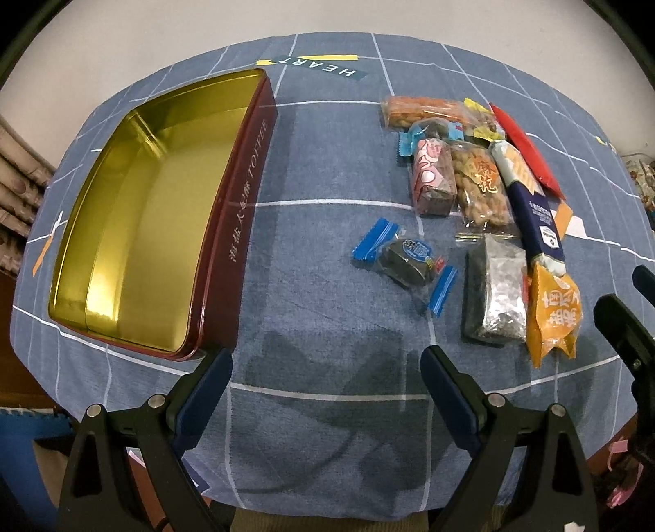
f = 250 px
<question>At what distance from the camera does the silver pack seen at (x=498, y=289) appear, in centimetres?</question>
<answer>12.2 cm</answer>
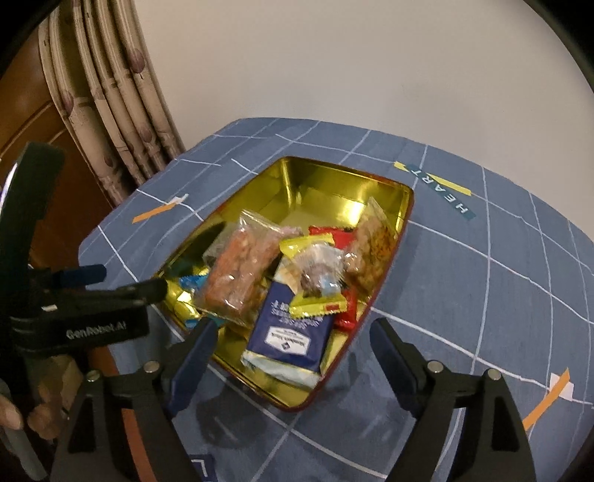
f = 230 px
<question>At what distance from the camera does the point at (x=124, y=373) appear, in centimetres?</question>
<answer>17.3 cm</answer>
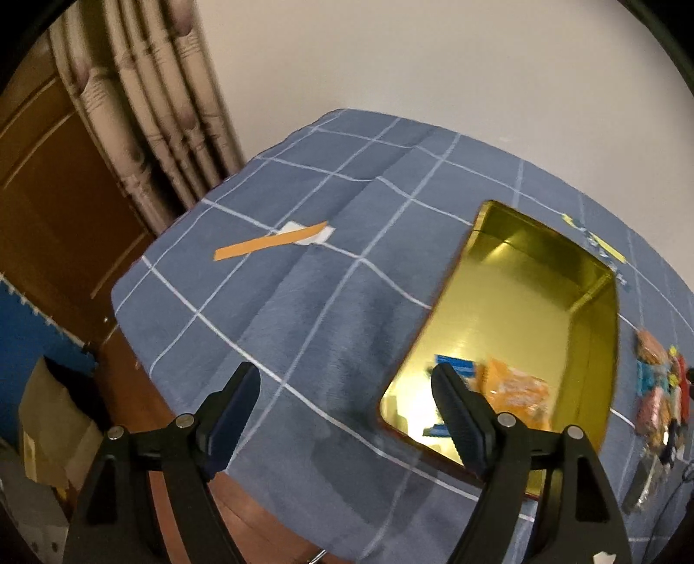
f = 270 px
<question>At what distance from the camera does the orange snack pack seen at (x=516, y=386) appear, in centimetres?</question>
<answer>16.4 cm</answer>
